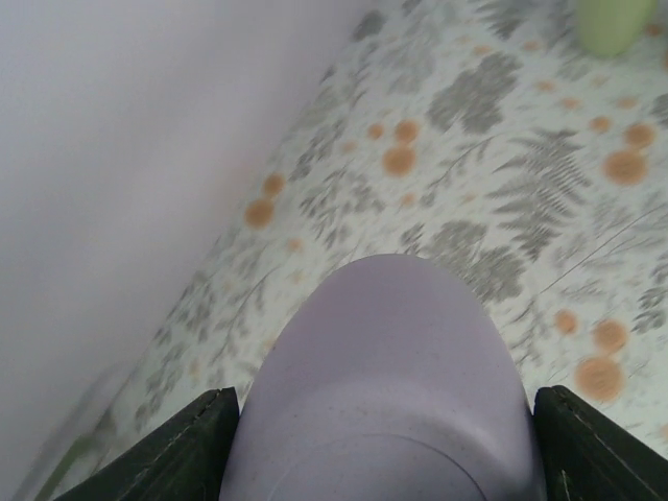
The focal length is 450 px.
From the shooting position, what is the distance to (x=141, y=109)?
42.2cm

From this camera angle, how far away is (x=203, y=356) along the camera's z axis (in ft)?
1.70

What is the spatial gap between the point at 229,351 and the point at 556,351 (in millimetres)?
339

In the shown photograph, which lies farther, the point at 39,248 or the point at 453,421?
the point at 39,248

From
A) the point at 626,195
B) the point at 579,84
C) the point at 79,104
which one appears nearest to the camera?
the point at 79,104

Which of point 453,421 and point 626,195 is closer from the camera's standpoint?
point 453,421

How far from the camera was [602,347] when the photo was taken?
1.263 ft

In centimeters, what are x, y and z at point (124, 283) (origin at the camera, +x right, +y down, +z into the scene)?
(-21.5, 3.4, 48.7)

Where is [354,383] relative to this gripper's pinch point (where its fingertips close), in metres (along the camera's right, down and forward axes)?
(-0.007, -0.012, -0.020)

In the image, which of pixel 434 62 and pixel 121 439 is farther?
pixel 434 62

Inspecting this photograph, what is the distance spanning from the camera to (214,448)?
8.4 cm

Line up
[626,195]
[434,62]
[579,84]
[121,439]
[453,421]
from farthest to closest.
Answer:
[434,62]
[121,439]
[579,84]
[626,195]
[453,421]

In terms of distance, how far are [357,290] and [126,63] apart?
0.38 metres

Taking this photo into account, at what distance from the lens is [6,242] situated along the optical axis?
378mm

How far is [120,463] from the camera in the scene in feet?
0.22

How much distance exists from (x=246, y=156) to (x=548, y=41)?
38.6 centimetres

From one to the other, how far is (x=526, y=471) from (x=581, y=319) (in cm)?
38.0

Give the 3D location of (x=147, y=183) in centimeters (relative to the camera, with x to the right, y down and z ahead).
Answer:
(-18.1, -6.6, 45.9)

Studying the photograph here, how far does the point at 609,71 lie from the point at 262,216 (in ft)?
1.42

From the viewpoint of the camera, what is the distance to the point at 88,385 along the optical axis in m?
0.50

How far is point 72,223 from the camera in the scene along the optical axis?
41.6 cm

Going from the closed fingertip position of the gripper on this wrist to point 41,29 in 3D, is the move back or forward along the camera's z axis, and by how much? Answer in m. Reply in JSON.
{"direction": "forward", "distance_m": 0.242}

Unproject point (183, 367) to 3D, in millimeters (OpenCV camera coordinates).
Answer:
(-167, 131, 522)

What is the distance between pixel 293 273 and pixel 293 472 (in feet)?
1.46

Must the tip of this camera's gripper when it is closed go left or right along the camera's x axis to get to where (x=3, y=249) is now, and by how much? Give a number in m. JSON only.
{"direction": "left", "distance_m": 0.270}

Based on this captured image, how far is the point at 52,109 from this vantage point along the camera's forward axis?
365mm

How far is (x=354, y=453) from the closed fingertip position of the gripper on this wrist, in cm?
2.3
